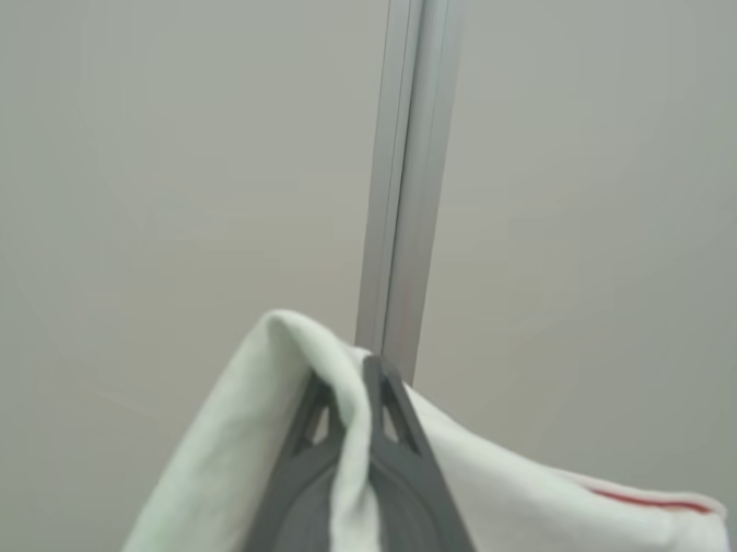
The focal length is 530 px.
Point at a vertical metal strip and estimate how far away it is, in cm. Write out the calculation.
Location: (405, 191)
Edges: (374, 164), (443, 172)
Size in pixels = √((443 − 374)² + (172 − 164)²) = 69 px
Actual size ≈ 6.5 cm
Depth = focal length × actual size ÷ size in pixels = 530 × 6.5 ÷ 69 = 49.9 cm
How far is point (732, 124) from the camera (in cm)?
56.5
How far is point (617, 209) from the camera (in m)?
0.55
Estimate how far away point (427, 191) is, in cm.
48.3
